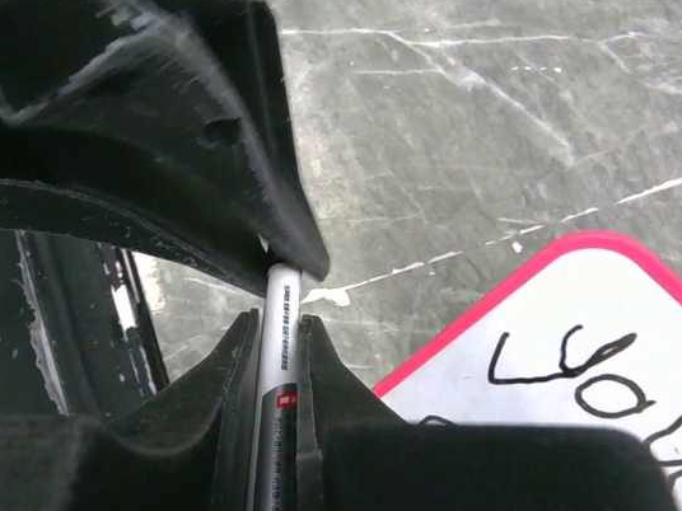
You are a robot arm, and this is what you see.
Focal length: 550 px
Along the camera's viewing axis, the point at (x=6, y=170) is 87 mm out.
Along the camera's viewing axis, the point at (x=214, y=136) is 103 mm out.
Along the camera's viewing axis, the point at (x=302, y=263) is 157 mm out.
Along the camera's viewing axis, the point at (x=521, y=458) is 34 mm out.
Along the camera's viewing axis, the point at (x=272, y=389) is 117 mm out.
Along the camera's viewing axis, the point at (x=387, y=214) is 384 mm out.
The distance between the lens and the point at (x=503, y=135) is 391 mm.
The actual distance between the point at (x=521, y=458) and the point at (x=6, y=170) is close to 89 mm.
